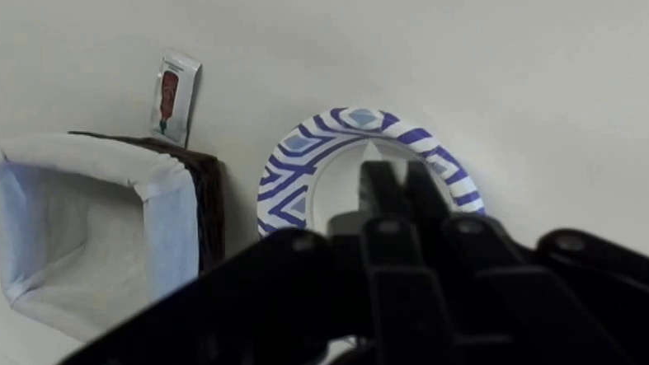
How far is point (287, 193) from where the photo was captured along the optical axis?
39.6 centimetres

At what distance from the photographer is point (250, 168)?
438 mm

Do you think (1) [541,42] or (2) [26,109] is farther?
(2) [26,109]

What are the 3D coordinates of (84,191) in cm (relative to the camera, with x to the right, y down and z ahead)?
(-20.7, 0.8, 50.9)

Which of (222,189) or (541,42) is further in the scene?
(222,189)

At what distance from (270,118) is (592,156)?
0.20 m

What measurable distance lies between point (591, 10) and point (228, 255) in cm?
30.0

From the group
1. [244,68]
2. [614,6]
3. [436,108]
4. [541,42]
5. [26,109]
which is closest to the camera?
[614,6]

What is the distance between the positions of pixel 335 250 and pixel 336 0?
275 mm

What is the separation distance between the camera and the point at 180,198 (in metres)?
0.39

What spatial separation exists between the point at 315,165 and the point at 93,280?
0.24 m

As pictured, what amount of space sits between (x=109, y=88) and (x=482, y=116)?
0.31 m

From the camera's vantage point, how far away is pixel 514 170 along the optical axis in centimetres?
34.5

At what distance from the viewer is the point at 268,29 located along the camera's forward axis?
40.1cm

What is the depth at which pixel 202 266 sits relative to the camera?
0.44 metres

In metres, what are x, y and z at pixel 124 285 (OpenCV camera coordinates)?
(-0.163, 0.083, 0.485)

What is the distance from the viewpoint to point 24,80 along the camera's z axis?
0.55 metres

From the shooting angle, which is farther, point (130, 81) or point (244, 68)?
point (130, 81)

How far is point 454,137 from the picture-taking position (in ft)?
1.17

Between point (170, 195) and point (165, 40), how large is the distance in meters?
0.14

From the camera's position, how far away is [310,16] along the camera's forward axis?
383mm

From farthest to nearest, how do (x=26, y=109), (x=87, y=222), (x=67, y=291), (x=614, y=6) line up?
1. (x=26, y=109)
2. (x=87, y=222)
3. (x=67, y=291)
4. (x=614, y=6)

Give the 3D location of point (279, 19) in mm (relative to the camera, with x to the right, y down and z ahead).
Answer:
(-30, -108, 394)
